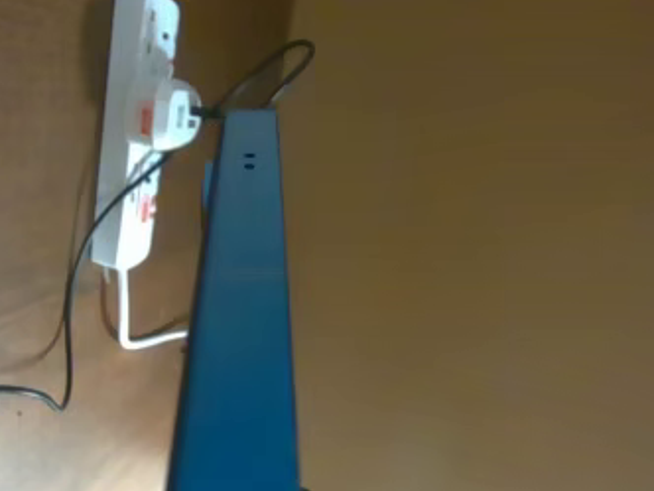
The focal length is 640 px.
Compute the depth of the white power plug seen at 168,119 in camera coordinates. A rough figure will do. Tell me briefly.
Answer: Maybe 452 mm.
